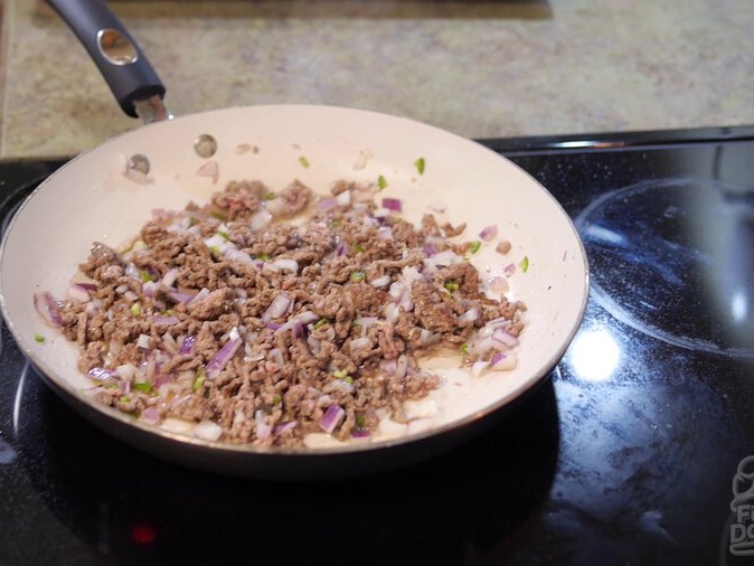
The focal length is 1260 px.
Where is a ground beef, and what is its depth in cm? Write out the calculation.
Pixel: (275, 312)
Edges: (64, 329), (520, 302)
Size in the image = √((520 - 64)² + (329 - 302)²) = 457 px
Actual size ≈ 22.5 cm
Depth = focal length · actual size / size in the image = 1260 · 22.5 / 457 = 62.0 cm
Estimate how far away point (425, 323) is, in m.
0.617
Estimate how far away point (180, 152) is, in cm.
71.5
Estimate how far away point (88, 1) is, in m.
0.715
